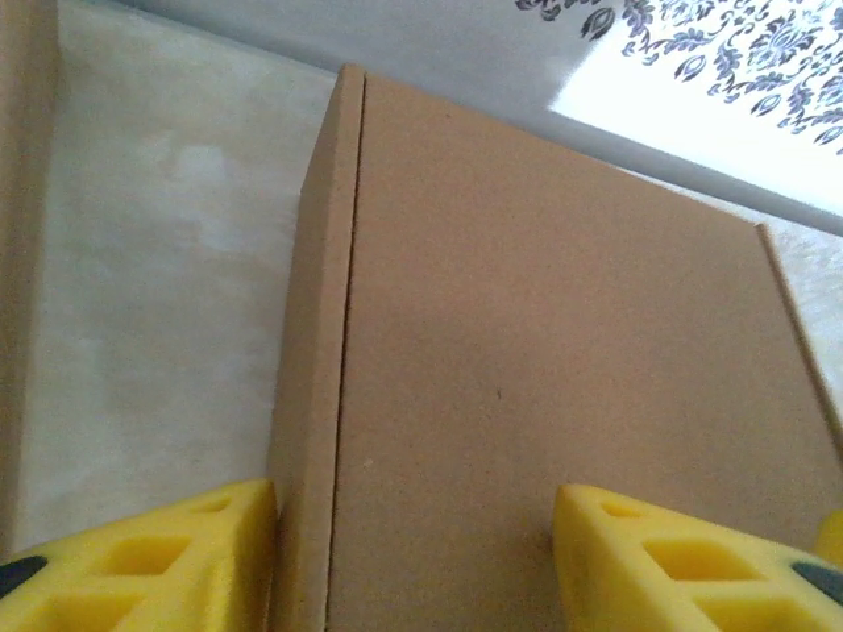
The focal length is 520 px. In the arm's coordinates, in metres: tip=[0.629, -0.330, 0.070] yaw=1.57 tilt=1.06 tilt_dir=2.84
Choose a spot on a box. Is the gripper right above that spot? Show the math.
Box: at (527, 368)
Where the gripper would land: (417, 509)
Error right in the image ≈ 0.020 m
Error up in the image ≈ 0.029 m
Image right, in the arm's axes = (cos(yaw), sin(yaw)) = (cos(1.57), sin(1.57)) = (0.001, 1.000)
Image up, in the arm's axes = (-sin(yaw), cos(yaw)) = (-1.000, 0.001)
Move = error right × image right + error up × image up = 0.020 × (0.001, 1.000) + 0.029 × (-1.000, 0.001) = (-0.029, 0.020) m
New position = tip + move = (0.629, -0.330) + (-0.029, 0.020) = (0.600, -0.310) m
Distance to move = √((-0.029)² + 0.020²) = 0.035 m
Lined up (within 0.02 m)? 0.035 ≥ 0.02, so no
